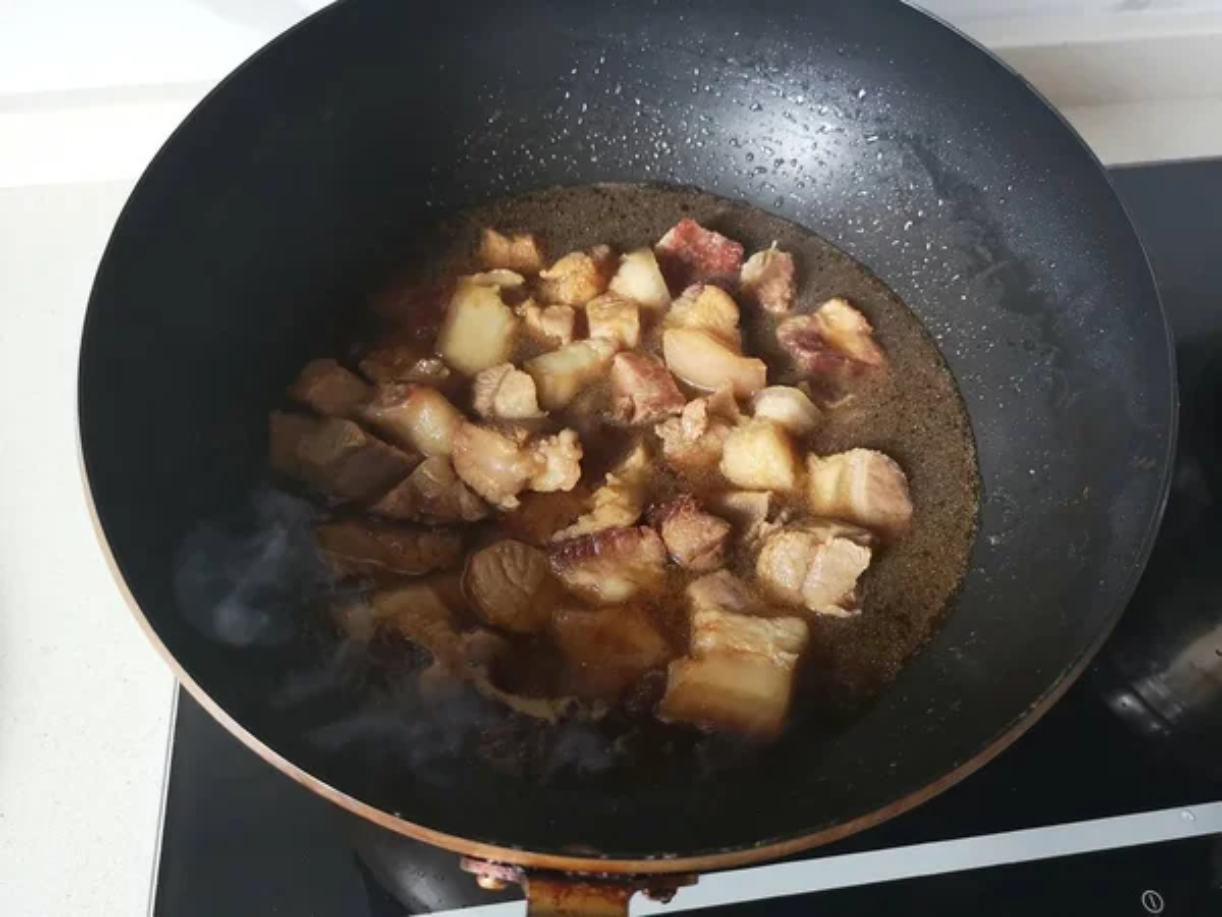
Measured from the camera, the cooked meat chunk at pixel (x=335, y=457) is 0.435 m away.
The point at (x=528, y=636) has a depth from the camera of 0.419 m.
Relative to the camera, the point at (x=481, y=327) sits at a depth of 0.467 m.
